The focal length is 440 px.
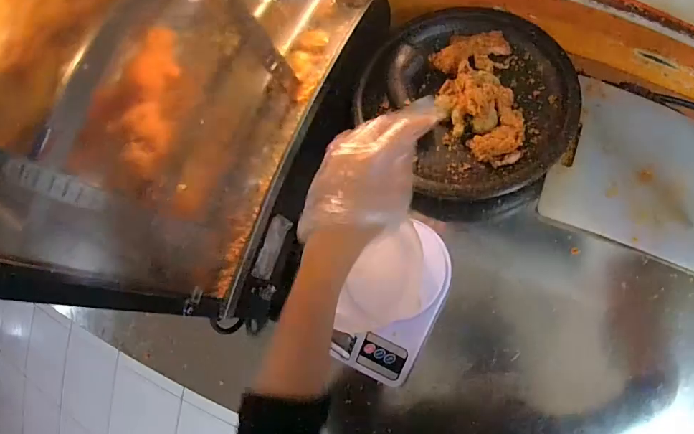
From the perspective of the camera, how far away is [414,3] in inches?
23.99

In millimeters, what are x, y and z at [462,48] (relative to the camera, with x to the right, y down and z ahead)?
(137, -228, 543)

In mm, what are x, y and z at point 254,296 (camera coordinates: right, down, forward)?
(-118, 94, 538)

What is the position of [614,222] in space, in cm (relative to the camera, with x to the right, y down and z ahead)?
(33.9, -0.5, 49.5)

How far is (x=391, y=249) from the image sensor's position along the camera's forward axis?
52.3 cm

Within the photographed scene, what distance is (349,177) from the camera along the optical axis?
38.3 centimetres

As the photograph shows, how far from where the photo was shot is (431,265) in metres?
0.510

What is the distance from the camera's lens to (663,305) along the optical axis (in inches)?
18.04

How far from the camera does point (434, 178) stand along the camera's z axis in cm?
54.1

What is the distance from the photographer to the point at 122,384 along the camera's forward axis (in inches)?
65.53

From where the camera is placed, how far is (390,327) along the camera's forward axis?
52.2 centimetres

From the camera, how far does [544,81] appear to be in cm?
53.5
